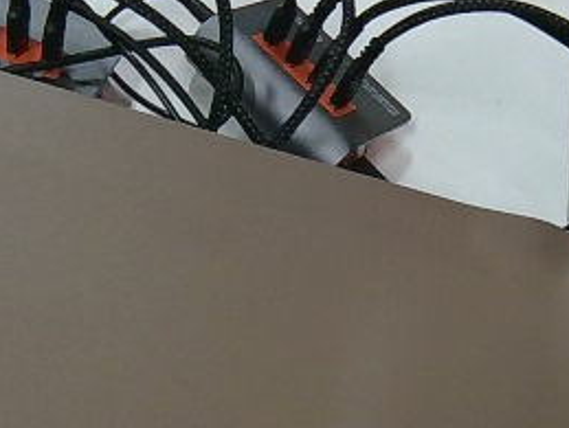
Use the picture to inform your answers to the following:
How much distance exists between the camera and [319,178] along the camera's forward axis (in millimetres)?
413

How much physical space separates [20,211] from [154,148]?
58 millimetres

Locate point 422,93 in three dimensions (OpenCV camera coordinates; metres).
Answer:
(0.076, -0.066, 0.563)

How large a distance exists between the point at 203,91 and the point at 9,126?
0.134 m

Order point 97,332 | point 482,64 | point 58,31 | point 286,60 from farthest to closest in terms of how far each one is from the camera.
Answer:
point 482,64, point 286,60, point 58,31, point 97,332

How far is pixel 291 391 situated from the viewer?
358mm

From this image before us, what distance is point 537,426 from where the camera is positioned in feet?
1.215

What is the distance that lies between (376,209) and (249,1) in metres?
0.200

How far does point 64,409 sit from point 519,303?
17.9 centimetres

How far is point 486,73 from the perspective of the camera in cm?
58.3

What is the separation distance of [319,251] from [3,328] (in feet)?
0.392

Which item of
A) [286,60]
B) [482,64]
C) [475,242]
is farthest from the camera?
[482,64]

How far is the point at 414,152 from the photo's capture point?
0.539 meters

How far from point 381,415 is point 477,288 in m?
0.072

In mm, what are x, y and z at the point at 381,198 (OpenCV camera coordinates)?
(39, -6, 414)

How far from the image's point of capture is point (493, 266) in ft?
1.335

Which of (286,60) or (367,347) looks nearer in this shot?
(367,347)

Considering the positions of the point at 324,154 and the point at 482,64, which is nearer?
the point at 324,154

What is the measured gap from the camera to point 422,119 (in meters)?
0.552

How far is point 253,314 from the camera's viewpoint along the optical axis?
373 mm

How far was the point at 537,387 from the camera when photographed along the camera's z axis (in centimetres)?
38.0

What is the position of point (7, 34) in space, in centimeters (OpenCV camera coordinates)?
(-12.0, -7.8, 46.1)

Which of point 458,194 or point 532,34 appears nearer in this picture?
point 458,194
